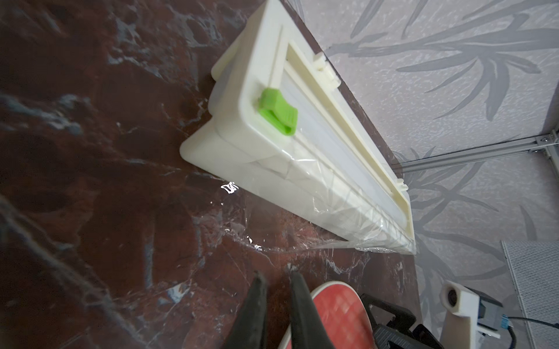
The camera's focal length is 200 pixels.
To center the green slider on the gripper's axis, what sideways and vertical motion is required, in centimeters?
left 0.1 cm, up 7.2 cm
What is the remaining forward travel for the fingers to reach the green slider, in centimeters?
approximately 2.7 cm
